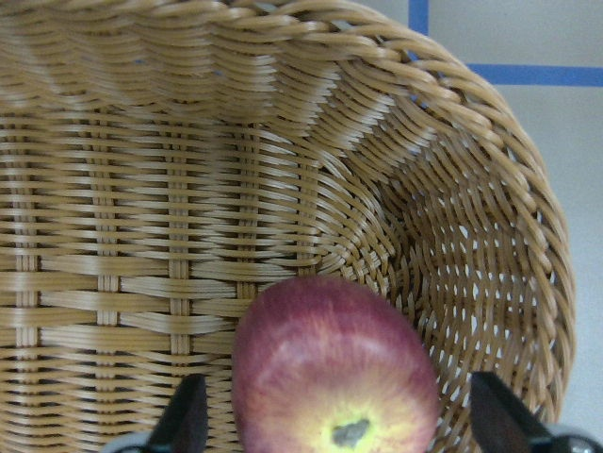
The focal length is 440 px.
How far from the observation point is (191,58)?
16.5 centimetres

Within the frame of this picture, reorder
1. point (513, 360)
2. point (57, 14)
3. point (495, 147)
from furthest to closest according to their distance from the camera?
point (513, 360)
point (495, 147)
point (57, 14)

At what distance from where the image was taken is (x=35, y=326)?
193 mm

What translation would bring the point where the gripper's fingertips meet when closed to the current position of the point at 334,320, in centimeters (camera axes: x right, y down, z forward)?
(-0.1, -2.3, 0.1)

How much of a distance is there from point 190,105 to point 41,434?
16.5cm

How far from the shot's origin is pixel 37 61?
0.162m

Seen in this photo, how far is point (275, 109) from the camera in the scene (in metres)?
0.192

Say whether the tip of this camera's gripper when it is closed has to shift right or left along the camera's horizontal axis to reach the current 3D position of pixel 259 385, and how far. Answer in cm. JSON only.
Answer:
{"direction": "left", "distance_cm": 2.8}

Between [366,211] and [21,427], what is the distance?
189mm

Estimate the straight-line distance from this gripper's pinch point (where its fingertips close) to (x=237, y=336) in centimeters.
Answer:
4.5

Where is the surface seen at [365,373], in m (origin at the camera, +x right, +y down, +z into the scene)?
(0.022, 0.052, 0.156)

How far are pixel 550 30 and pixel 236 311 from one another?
0.218 m

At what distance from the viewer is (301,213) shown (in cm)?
20.9

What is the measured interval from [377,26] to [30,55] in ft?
0.408

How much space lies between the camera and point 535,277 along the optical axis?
0.562 ft

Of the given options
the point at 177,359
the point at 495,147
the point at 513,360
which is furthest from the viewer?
the point at 177,359

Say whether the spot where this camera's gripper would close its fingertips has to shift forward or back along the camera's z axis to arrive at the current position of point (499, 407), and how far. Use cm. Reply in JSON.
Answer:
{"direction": "back", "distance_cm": 3.7}

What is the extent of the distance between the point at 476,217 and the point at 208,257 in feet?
0.394

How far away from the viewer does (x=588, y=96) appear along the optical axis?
9.28 inches

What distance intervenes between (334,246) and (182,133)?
8.8 cm

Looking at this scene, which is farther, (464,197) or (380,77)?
(464,197)

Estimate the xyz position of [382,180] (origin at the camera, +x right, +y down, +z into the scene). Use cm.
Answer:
(3.8, -2.2, 21.0)

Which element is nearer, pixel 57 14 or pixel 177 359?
pixel 57 14

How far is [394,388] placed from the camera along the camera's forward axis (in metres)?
0.160

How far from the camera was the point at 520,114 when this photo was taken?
0.233 meters

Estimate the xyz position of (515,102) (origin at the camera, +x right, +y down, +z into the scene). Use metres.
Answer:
(0.112, -0.066, 0.232)
